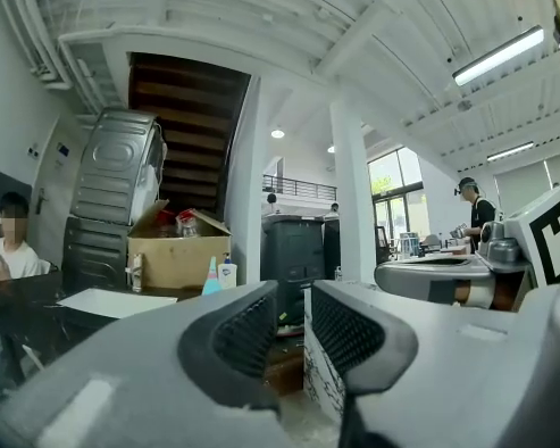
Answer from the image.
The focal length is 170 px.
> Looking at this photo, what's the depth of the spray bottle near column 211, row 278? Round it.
22 in
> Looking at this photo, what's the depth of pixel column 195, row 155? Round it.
82 in
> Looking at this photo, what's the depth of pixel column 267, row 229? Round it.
58 in
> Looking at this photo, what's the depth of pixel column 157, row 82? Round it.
50 in
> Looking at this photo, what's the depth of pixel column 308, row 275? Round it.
57 in
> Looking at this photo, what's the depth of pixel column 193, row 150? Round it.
81 in
